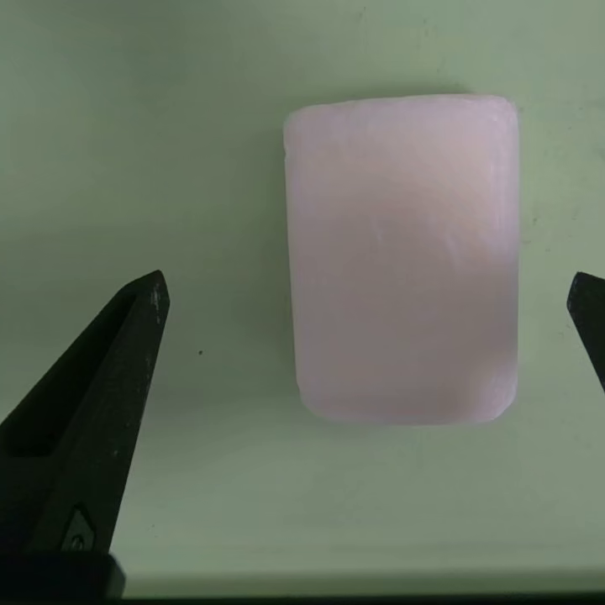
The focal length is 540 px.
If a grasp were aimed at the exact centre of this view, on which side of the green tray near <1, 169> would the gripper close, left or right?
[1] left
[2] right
2
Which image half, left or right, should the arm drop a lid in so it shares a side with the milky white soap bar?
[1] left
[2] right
2
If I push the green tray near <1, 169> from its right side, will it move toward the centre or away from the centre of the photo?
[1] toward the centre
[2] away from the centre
2
